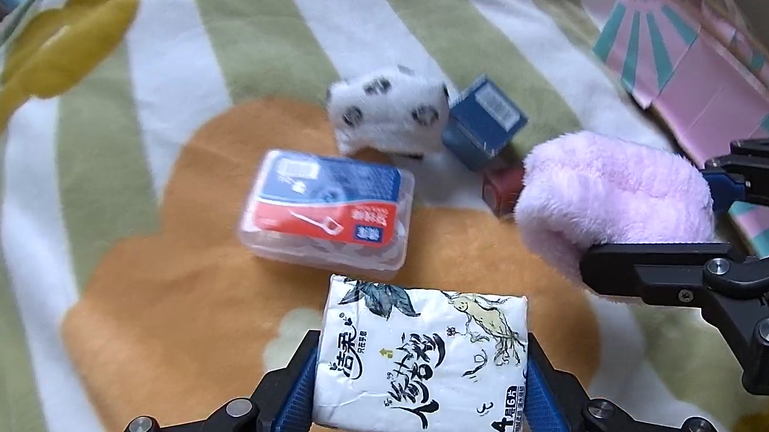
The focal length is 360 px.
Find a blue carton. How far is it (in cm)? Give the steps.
Position in the image: (484, 120)
Edge pixels: (455, 101), (504, 148)
Size in pixels = √((504 − 455)² + (148 − 101)²) = 68 px
Actual size ≈ 3.7 cm
Distance = focal length × actual size / size in pixels = 360 × 3.7 / 68 = 19.6 cm
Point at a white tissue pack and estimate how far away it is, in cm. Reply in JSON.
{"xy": [429, 365], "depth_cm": 9.5}
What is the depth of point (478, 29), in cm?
24.2
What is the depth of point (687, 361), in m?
0.18
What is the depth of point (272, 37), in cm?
20.3
